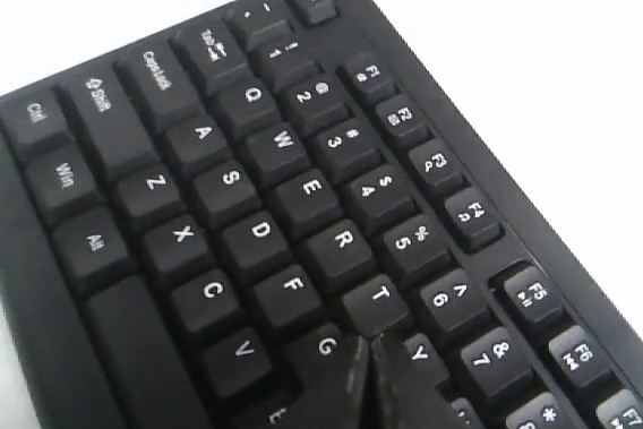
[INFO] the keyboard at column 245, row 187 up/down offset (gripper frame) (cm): up: 3.4
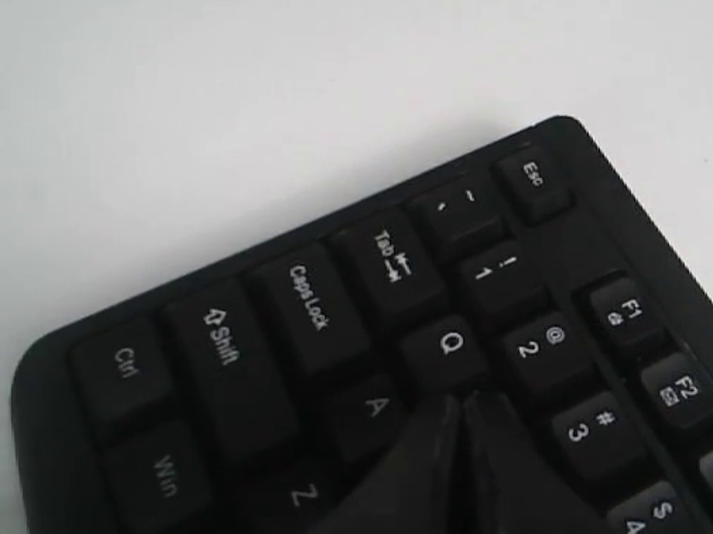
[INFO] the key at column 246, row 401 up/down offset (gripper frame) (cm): up: 0.5
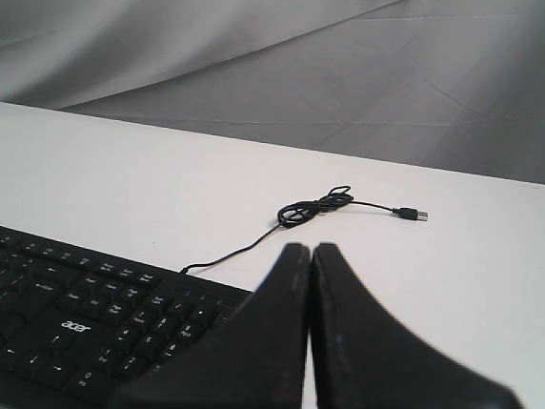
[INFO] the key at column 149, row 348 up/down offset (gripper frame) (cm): down: 15.2
